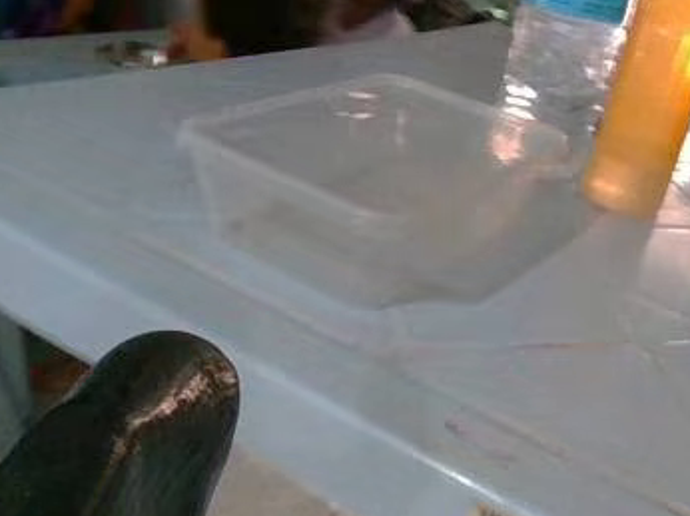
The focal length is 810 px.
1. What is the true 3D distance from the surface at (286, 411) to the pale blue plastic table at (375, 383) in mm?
Approximately 30 mm
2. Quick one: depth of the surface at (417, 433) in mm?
Approximately 242 mm
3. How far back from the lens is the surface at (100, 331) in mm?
Approximately 301 mm
